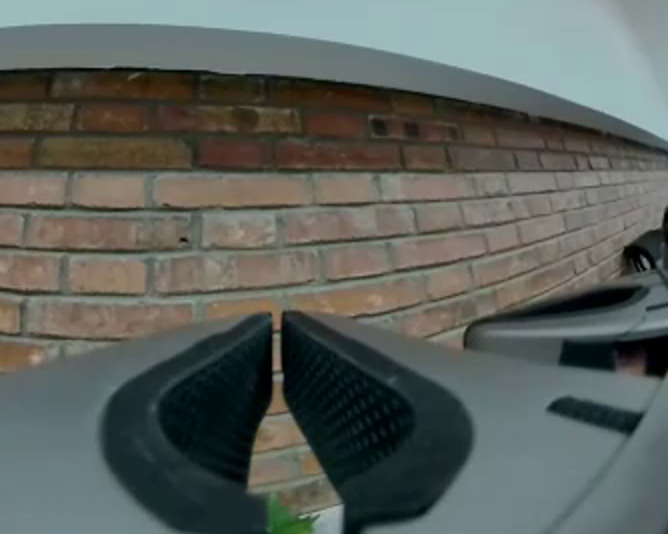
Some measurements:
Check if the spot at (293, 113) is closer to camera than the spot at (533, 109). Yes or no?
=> Yes
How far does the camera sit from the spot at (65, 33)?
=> 18.4 cm
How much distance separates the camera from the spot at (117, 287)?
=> 33.6 cm
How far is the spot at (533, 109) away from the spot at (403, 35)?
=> 46.1 cm
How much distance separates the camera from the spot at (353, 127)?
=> 47.6 cm
